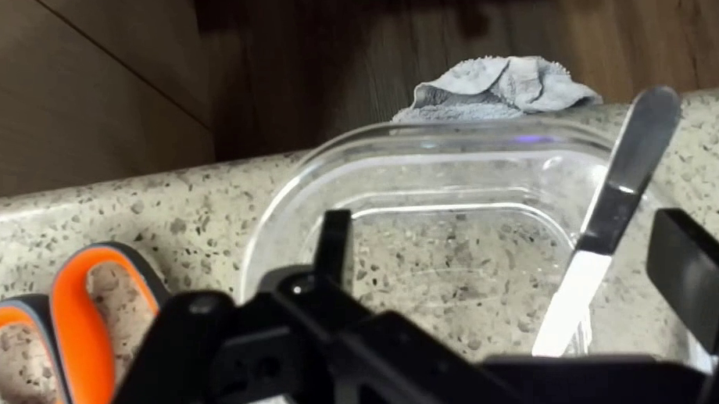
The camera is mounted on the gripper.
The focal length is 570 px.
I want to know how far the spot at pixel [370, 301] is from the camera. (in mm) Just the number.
211
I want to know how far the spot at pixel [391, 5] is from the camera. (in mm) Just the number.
1088
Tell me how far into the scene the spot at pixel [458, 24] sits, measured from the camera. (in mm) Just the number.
1091
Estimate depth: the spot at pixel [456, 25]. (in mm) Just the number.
1090
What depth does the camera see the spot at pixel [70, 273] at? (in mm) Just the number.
197
